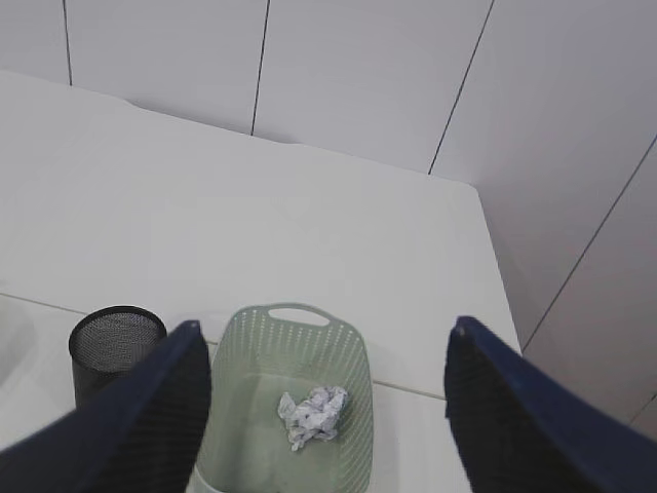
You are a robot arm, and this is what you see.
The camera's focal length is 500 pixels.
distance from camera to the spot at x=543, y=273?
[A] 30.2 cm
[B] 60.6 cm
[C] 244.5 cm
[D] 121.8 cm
[D] 121.8 cm
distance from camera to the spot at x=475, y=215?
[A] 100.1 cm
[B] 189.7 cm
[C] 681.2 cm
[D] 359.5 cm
[A] 100.1 cm
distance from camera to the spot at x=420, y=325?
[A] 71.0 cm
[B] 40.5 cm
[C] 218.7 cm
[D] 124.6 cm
[A] 71.0 cm
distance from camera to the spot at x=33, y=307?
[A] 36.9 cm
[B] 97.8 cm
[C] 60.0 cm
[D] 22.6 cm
[C] 60.0 cm
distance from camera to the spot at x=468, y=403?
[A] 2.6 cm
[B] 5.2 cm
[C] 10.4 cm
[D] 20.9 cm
[C] 10.4 cm
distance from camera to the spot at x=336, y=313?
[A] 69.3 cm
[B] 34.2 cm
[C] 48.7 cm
[A] 69.3 cm
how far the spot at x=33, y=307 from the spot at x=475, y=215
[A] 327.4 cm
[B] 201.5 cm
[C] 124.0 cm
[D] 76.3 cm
[D] 76.3 cm
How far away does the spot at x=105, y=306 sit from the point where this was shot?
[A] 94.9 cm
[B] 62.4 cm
[B] 62.4 cm
